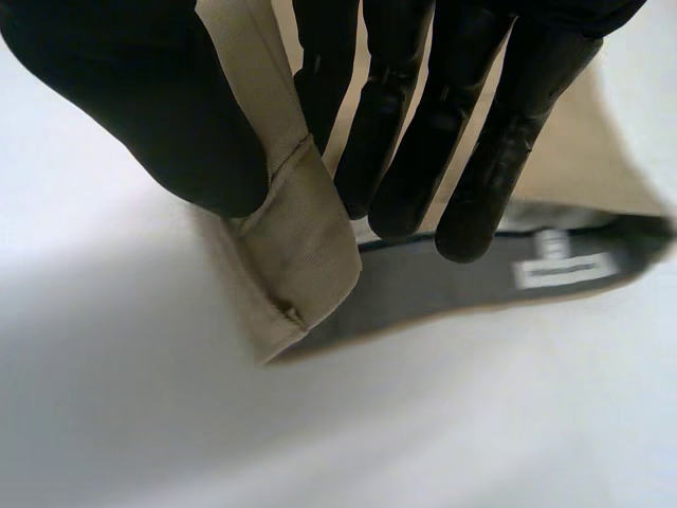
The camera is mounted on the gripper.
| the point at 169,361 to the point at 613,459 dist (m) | 0.37 |
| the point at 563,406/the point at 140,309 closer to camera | point at 140,309 |
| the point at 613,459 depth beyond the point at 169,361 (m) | 0.06 |
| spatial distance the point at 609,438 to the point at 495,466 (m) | 0.11 |
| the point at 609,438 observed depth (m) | 0.35 |
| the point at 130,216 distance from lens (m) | 0.29 |
